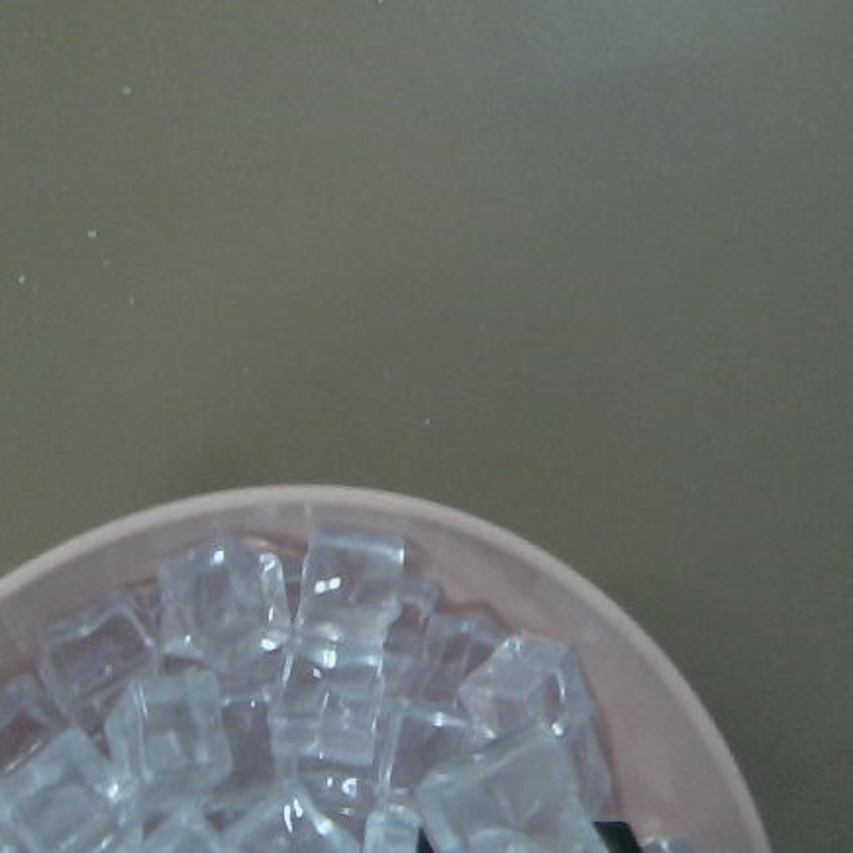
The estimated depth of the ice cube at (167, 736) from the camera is 21 centimeters.
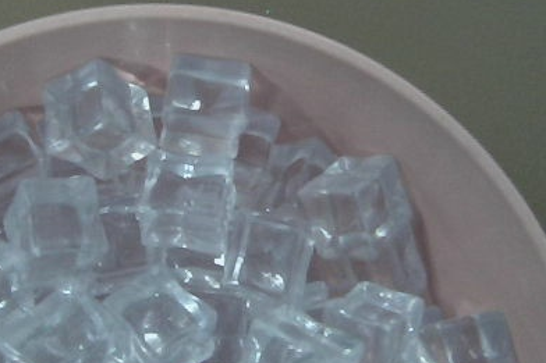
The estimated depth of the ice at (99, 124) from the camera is 18 centimeters.
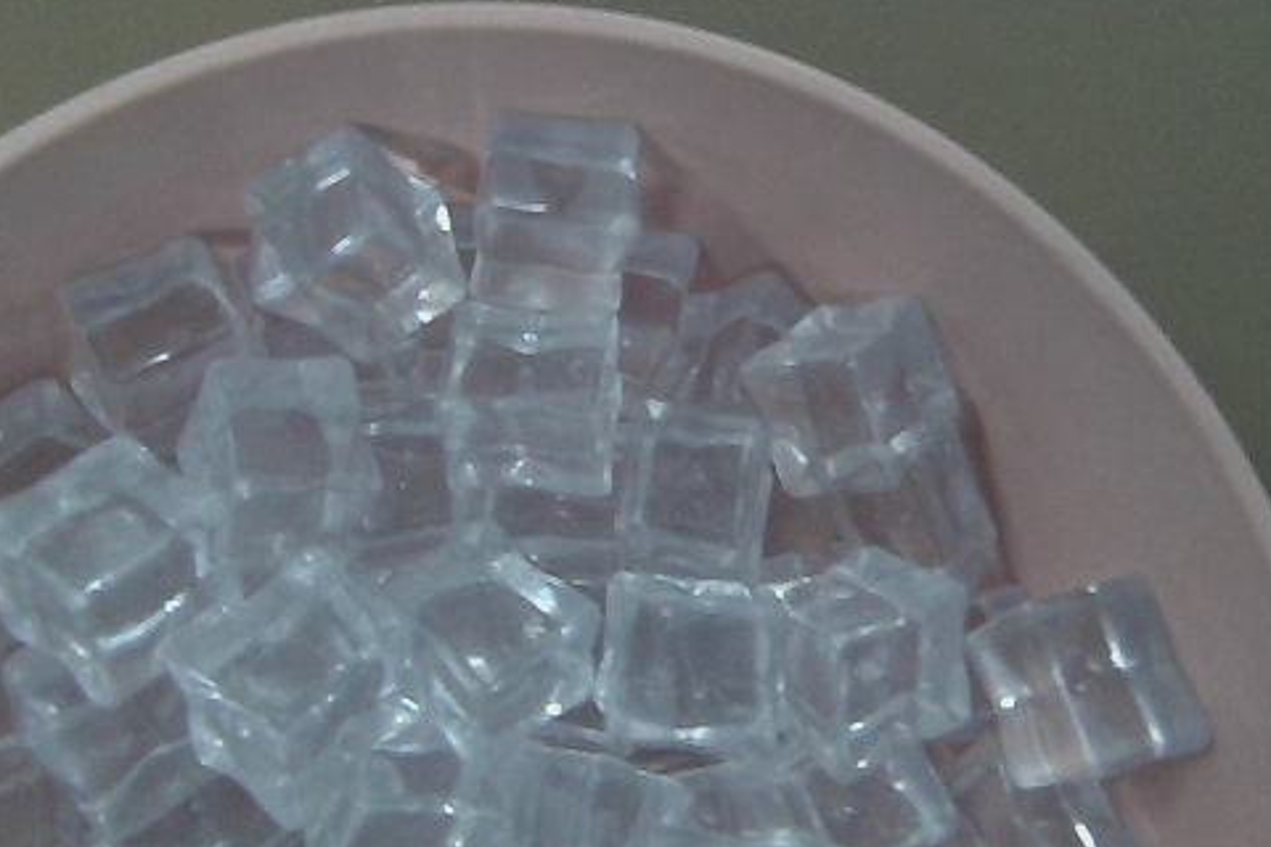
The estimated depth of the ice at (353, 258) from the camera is 17 centimeters.
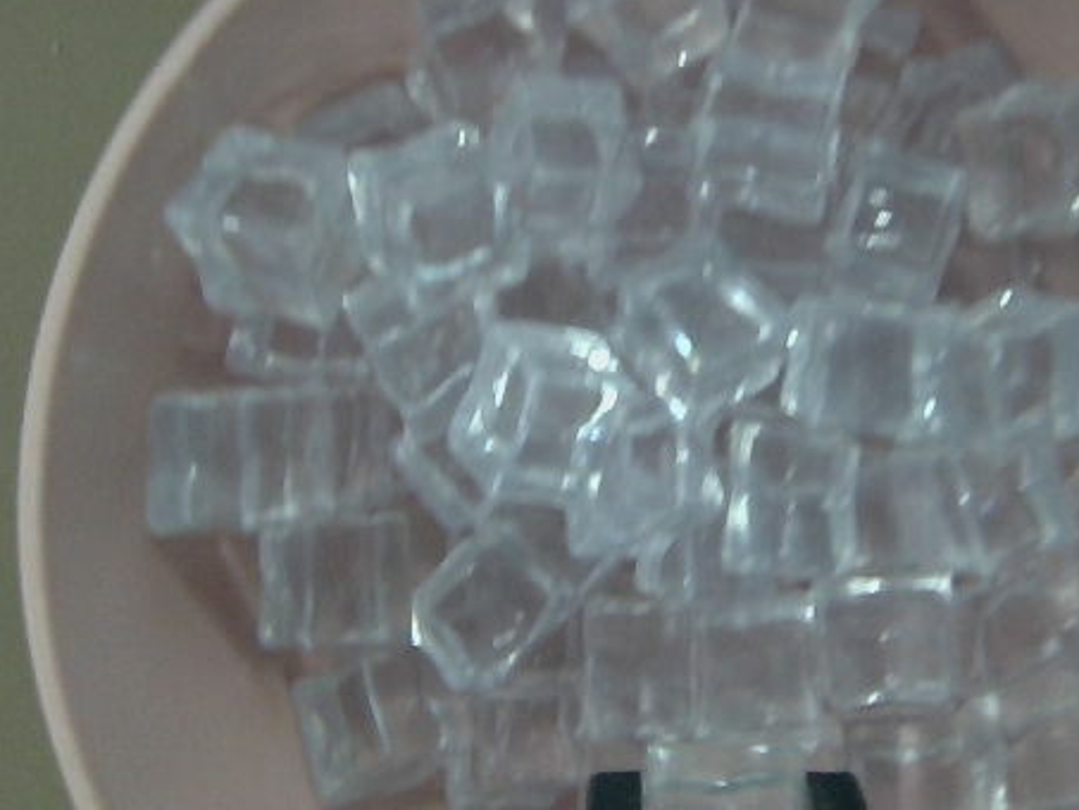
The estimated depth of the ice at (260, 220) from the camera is 19 centimeters.
